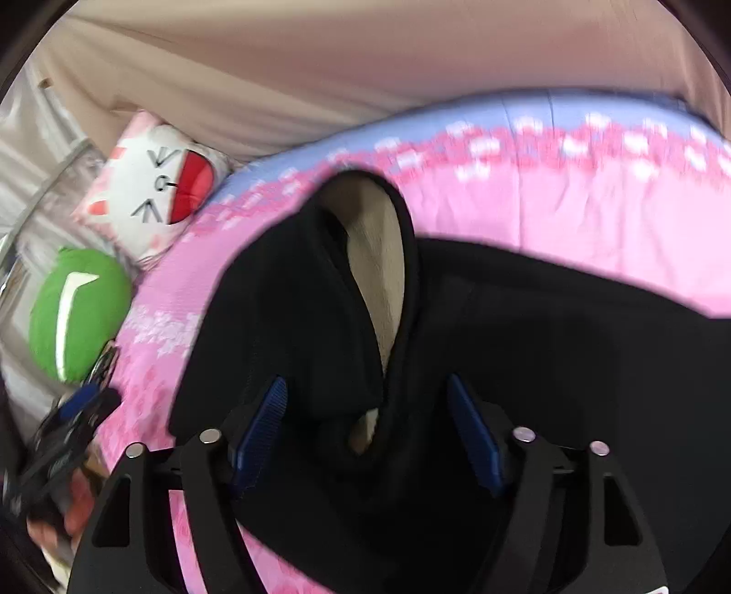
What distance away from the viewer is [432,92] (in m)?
0.32

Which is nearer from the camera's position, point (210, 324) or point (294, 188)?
point (210, 324)

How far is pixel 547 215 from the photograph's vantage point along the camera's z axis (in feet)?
0.58

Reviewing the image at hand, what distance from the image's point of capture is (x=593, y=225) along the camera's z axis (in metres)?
0.15

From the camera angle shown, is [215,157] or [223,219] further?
[215,157]

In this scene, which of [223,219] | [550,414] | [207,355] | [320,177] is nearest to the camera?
[550,414]

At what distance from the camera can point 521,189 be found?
20.3 cm

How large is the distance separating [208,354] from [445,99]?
0.45m

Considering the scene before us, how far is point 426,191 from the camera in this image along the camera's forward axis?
25.1cm

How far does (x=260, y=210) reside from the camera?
39.7 centimetres

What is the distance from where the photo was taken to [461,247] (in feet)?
0.55

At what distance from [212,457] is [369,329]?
0.09 meters

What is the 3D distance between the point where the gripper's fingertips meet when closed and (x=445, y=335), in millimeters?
44

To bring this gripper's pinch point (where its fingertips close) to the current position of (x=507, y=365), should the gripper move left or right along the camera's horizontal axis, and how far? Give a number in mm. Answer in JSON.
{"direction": "right", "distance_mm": 66}

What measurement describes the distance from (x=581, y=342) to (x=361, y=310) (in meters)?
0.12

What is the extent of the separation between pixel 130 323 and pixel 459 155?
2.183 ft

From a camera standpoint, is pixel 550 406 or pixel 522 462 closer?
pixel 522 462

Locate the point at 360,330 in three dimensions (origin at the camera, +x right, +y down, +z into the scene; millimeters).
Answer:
(-5, 12, 131)

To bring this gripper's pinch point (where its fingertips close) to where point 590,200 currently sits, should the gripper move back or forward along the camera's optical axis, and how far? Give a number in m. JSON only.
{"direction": "forward", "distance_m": 0.036}

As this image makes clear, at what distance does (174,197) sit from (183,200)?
0.03 meters

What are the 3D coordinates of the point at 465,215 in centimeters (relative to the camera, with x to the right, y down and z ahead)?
(7.7, -7.4, 21.2)

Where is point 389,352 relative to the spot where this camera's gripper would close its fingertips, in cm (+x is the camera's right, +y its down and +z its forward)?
(0.8, -1.4, 0.2)

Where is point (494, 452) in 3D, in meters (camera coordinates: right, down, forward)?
(0.035, 0.041, 0.066)

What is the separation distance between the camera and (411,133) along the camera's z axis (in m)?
0.34

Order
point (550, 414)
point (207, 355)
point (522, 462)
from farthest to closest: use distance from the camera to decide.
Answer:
point (207, 355), point (550, 414), point (522, 462)

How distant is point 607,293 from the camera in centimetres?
12.0

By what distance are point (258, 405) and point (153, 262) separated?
71.6 cm
